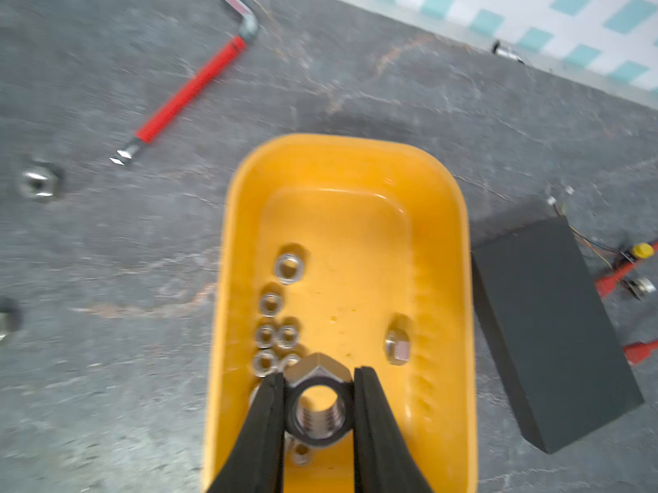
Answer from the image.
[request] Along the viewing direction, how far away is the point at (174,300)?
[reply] Around 224 mm.
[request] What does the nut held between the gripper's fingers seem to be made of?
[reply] It seems to be made of metal.
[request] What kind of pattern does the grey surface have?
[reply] It has a mottled, stone-like pattern with lighter veins and patches.
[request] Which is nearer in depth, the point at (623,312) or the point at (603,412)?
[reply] The point at (603,412), by the look of it.
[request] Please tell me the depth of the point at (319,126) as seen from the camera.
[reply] It's about 265 mm away.
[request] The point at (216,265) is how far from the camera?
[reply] The camera is 233 mm from the point at (216,265).
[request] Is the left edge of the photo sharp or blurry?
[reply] Somewhat blurry
